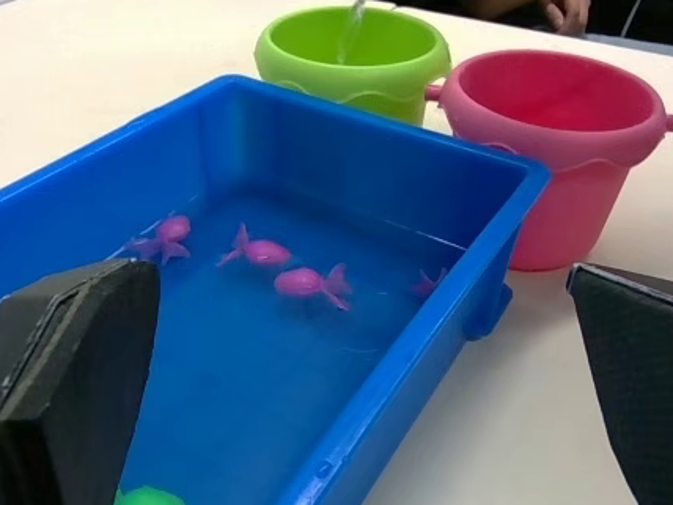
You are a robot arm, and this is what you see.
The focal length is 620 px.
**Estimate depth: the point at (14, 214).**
26.1 centimeters.

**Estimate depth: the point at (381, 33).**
42.2 centimeters.

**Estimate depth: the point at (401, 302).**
30.7 centimeters.

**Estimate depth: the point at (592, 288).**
9.4 centimeters.

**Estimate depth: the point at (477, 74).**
35.1 centimeters.

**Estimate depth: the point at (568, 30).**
95.7 centimeters.

